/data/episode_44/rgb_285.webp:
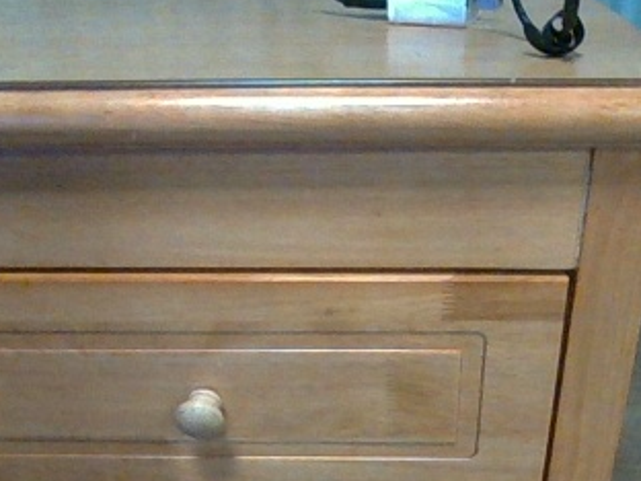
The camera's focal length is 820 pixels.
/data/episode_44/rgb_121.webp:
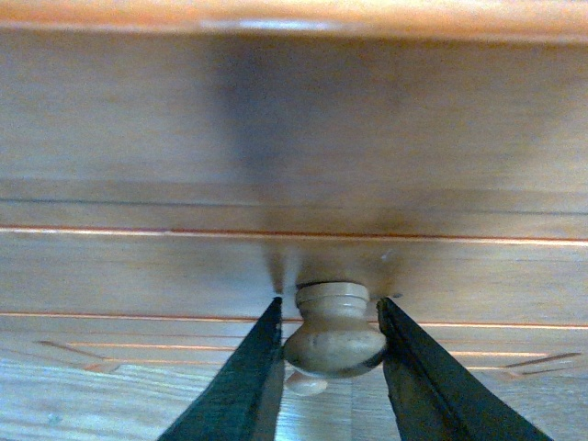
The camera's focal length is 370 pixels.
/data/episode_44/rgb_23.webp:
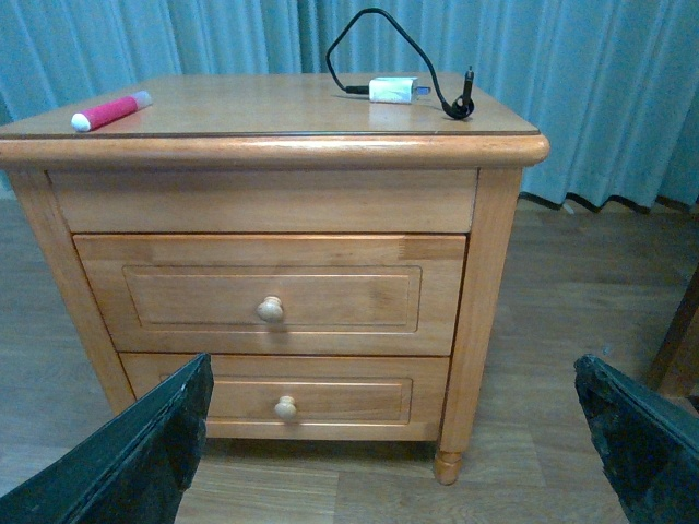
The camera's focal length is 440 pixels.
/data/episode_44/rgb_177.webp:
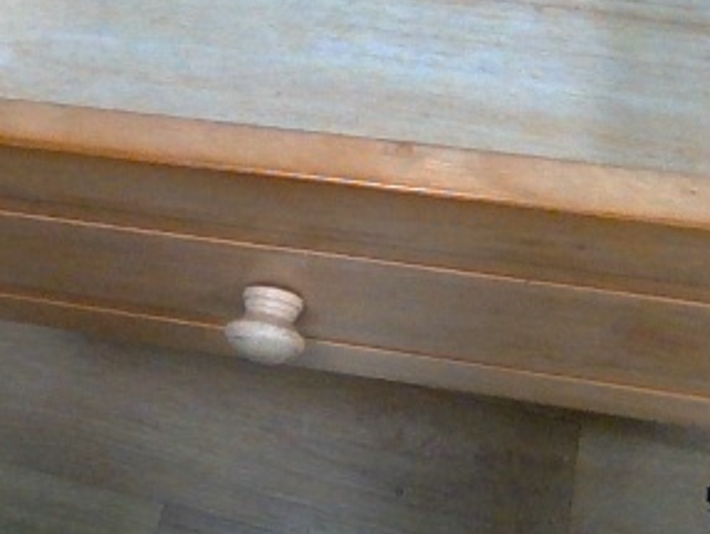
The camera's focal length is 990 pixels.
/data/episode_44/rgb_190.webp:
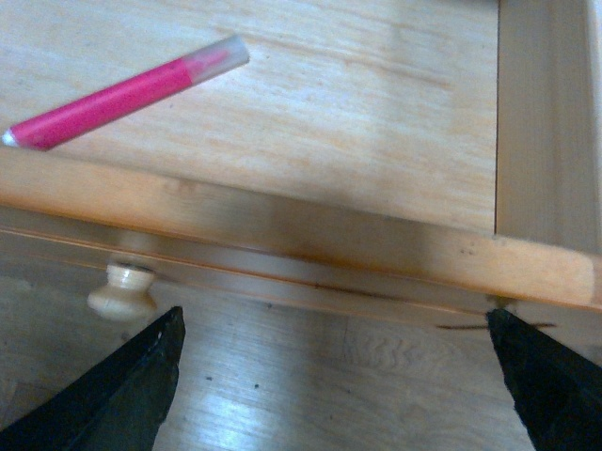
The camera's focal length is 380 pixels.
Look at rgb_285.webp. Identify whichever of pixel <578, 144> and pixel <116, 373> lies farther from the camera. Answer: Pixel <116, 373>.
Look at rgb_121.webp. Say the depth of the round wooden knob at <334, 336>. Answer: 81 millimetres.
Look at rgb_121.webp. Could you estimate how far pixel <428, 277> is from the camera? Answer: 84 millimetres.
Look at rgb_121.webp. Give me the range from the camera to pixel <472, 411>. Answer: 61 millimetres.
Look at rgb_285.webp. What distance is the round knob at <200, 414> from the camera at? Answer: 413 millimetres.
